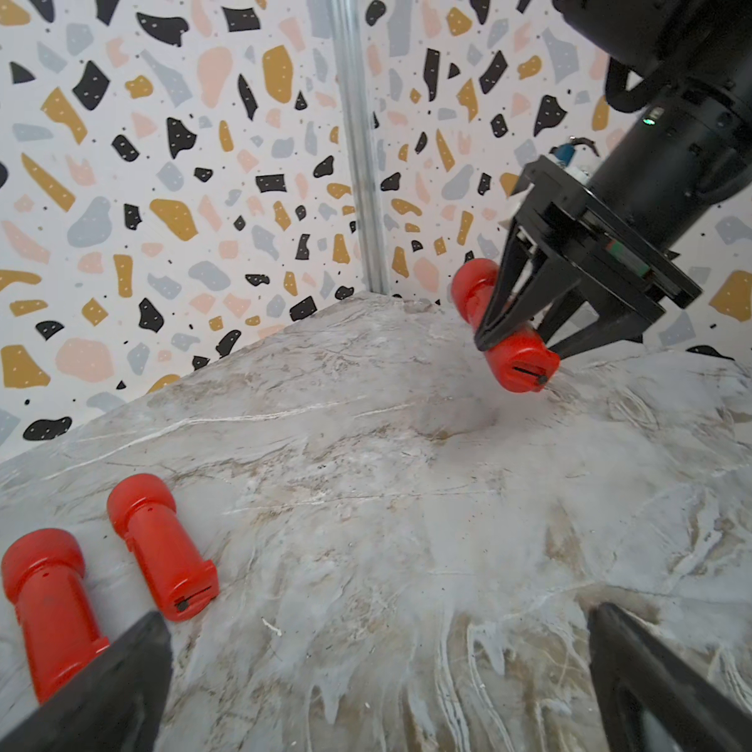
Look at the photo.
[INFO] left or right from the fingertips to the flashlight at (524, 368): right
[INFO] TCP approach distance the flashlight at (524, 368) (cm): 18
